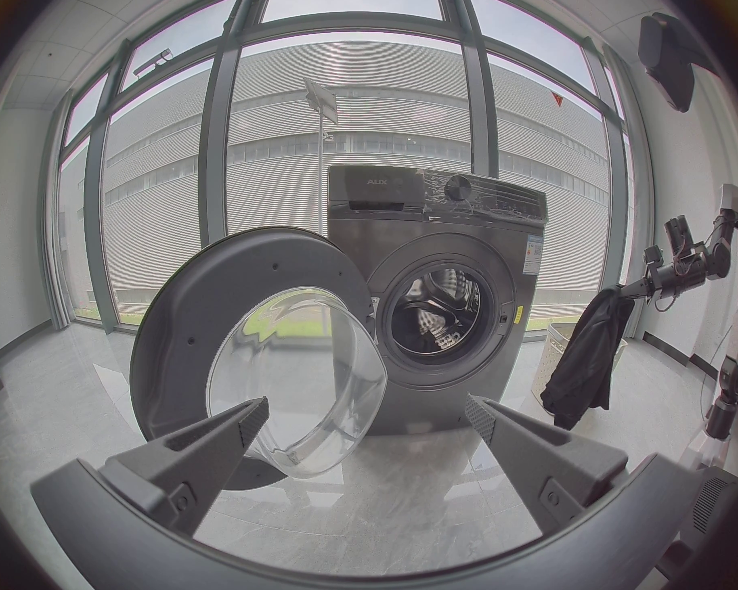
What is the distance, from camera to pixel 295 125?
0.907 m

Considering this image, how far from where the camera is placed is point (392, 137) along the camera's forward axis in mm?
949

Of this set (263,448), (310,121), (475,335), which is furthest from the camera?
(310,121)

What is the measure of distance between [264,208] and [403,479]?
1365 millimetres

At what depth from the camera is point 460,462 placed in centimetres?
56.2

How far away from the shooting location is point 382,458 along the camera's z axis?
0.597 m

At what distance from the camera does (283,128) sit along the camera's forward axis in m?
0.908

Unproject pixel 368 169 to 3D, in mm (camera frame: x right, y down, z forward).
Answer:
(0, -278, 423)

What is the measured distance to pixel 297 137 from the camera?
3.056ft

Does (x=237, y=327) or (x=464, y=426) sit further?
(x=464, y=426)

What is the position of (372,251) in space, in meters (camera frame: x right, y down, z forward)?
(0.007, -0.101, 0.478)

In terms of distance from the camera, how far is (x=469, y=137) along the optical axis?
94.9 centimetres

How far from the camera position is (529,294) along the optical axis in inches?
21.03

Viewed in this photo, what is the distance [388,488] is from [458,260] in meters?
0.687

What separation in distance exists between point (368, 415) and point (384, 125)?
4.136 ft

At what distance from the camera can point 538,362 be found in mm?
1063

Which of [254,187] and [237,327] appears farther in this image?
[254,187]

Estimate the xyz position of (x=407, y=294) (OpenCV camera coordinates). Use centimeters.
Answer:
(10.5, 0.0, 56.4)

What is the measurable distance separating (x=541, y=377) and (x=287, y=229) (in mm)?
1158

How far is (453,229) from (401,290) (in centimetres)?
19.2

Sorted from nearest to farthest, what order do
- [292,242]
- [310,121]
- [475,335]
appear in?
[292,242] → [475,335] → [310,121]

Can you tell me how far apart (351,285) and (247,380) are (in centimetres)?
24.0

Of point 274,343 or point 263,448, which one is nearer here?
point 263,448
